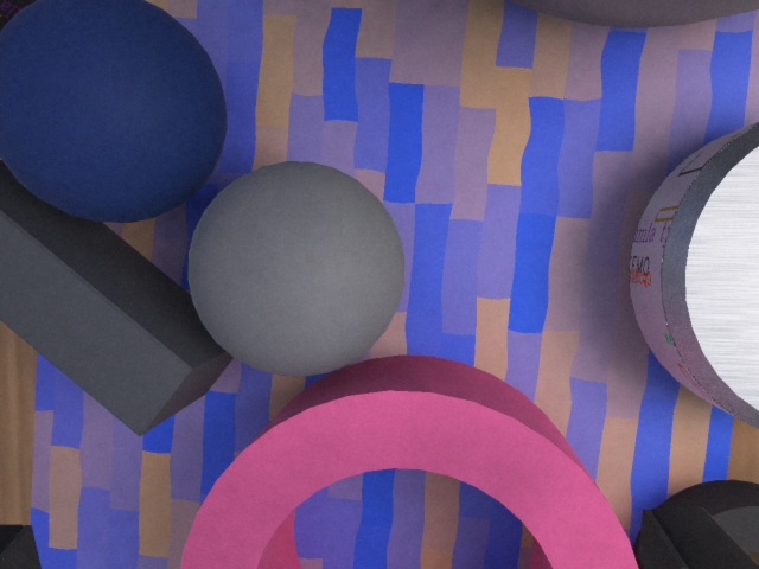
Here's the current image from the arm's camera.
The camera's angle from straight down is 6 degrees.
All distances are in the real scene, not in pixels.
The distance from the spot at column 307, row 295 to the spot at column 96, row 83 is 7 centimetres.
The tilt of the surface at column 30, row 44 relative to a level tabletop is 21 degrees.
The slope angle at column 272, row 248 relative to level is 10 degrees.
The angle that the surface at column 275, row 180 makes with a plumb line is 40 degrees.
